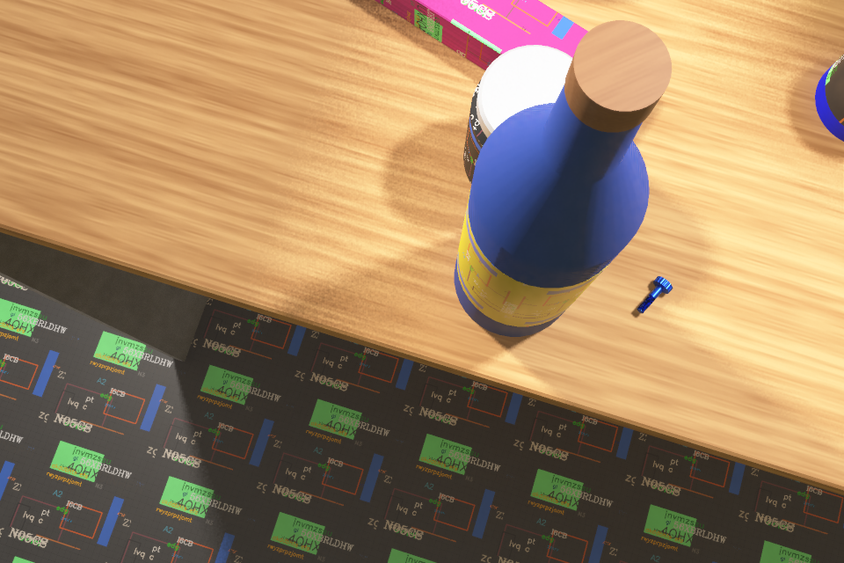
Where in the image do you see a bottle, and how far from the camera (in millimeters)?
(561, 186), 334 millimeters

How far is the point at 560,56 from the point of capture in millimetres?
488

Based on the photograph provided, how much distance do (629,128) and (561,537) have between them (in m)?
1.217

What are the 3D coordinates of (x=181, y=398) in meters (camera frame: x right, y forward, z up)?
(-0.390, 1.443, -0.191)

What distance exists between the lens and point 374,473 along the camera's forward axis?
142.1cm

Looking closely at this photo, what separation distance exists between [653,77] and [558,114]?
0.131 feet

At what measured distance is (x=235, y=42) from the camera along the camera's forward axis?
23.51 inches

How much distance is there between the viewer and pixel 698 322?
56.0 centimetres

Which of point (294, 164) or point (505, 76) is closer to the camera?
point (505, 76)

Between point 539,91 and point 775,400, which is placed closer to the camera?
point 539,91

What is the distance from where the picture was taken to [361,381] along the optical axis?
4.764ft

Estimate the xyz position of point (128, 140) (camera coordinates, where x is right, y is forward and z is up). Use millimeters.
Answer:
(-192, 582, 92)

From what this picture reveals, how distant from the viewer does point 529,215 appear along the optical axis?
0.355 metres

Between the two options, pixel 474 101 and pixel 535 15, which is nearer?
pixel 474 101

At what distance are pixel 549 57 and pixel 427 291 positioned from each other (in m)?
0.164

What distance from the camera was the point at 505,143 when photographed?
14.26 inches

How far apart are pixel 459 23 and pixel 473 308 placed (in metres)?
0.183

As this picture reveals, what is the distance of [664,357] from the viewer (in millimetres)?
555
